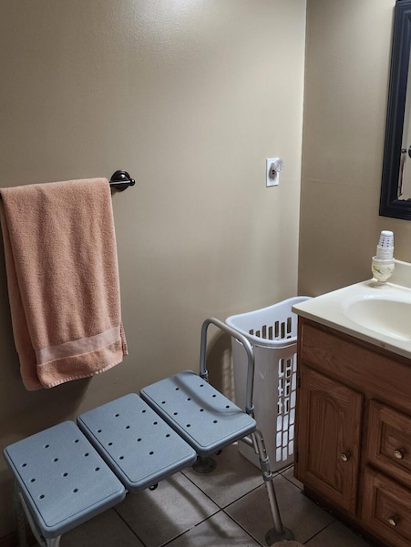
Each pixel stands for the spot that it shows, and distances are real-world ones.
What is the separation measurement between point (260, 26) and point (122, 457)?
1495 millimetres

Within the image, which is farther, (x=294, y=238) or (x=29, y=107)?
(x=294, y=238)

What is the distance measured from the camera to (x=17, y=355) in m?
1.58

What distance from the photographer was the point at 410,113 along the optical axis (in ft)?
5.53

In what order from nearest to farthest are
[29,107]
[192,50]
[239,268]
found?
[29,107] → [192,50] → [239,268]

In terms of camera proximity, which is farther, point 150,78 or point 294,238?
point 294,238

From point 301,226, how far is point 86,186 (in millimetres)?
988

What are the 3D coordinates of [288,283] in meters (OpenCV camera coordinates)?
(0.36, 0.04, 2.23)

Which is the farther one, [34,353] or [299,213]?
[299,213]

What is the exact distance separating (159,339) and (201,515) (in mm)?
614

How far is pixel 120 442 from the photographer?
59.7 inches

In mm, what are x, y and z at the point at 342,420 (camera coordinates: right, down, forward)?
(421, 453, 1604)

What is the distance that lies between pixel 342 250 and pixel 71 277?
3.43 feet

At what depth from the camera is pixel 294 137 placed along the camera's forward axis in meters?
2.05

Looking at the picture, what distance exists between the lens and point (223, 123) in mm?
1836

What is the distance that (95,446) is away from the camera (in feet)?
5.03

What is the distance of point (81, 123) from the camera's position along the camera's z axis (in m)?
1.53

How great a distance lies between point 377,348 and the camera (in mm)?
1440

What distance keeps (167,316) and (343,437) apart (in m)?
0.72

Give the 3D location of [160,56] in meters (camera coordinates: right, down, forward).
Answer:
(-0.14, -0.68, 1.63)

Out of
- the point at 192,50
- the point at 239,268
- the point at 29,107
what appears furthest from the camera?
the point at 239,268

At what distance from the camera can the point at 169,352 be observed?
6.35 feet

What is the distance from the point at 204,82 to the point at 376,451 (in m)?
1.29
